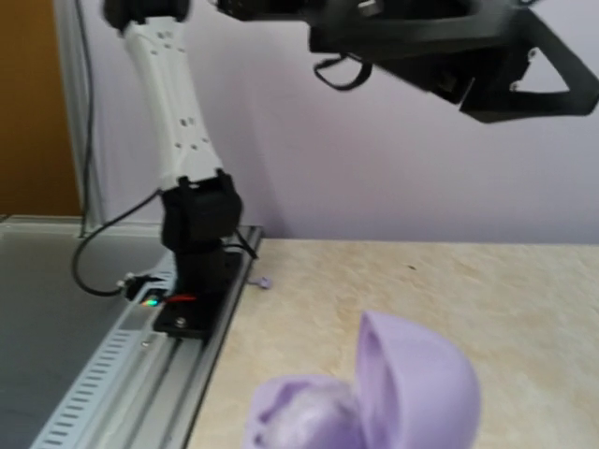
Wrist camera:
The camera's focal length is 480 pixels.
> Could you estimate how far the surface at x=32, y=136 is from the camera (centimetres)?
Its depth is about 135.9 cm.
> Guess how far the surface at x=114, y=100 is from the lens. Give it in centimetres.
The camera is 73.4 cm from the surface at x=114, y=100.
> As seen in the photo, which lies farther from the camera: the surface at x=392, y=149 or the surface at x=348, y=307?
I think the surface at x=392, y=149.
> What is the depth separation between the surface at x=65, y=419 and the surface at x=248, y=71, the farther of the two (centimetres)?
31.6 cm behind.
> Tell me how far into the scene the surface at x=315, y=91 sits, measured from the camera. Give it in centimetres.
I'd estimate 70.6 cm.
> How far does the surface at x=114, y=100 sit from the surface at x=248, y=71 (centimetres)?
The distance is about 22.6 cm.
